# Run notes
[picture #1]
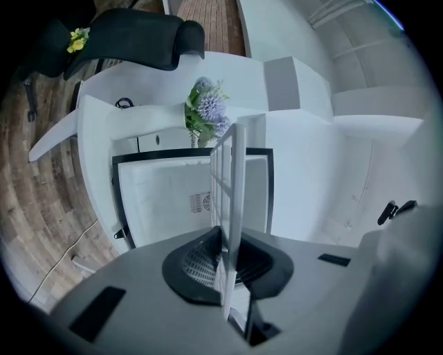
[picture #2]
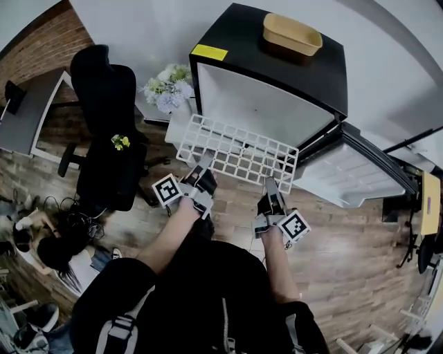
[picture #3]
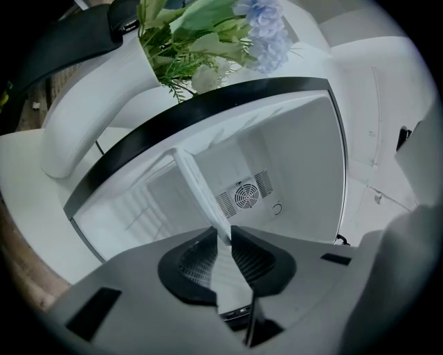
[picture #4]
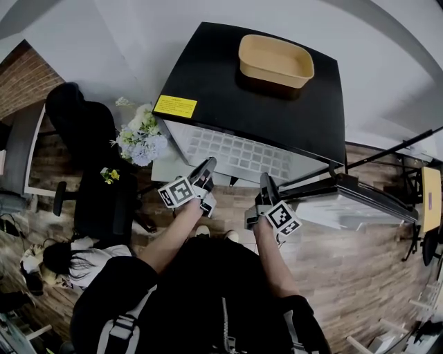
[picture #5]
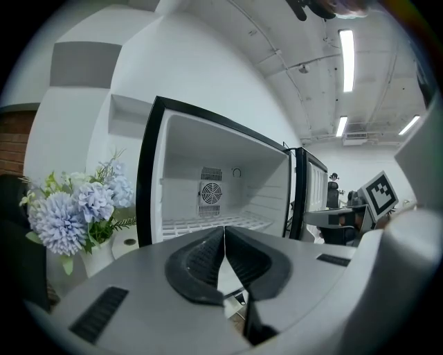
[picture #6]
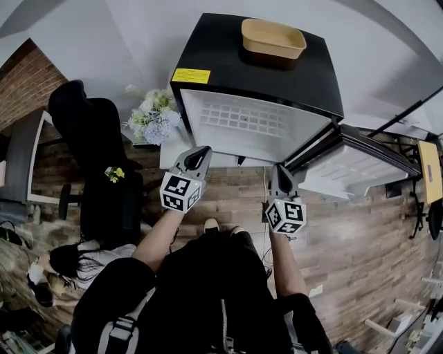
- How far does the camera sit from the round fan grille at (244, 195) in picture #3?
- about 31.6 centimeters
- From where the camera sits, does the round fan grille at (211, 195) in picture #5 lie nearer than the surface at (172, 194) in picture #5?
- no
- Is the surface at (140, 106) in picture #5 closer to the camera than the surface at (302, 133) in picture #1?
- yes
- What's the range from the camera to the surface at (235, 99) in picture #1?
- about 52.2 centimeters
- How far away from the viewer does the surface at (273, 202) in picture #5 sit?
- about 35.0 centimeters
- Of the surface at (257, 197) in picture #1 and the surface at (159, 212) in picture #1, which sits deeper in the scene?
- the surface at (159, 212) in picture #1
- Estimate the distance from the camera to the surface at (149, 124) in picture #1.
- about 22.4 centimeters
